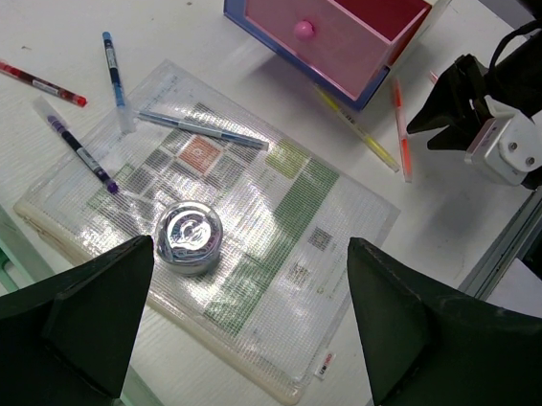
I want to know how far the small round tin at <189, 238> is from pixel <448, 82>. Roughly is fine.
Around 30 cm.

What distance is the small round tin at <189, 238> from the camera at? Roughly is fine.
I'd estimate 33 cm.

Does pixel <158, 267> or pixel <355, 114> sit farther from the camera?
Pixel <355, 114>, it's more distant.

